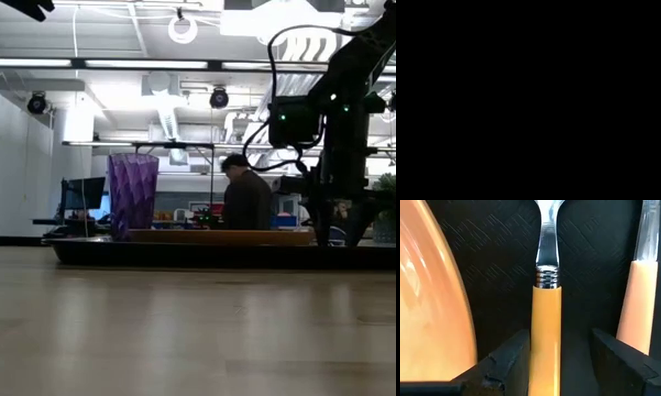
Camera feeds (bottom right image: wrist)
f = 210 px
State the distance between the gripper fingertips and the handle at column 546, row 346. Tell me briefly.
From the fingertips, the distance to the handle at column 546, row 346 comes to 0.4 inches.
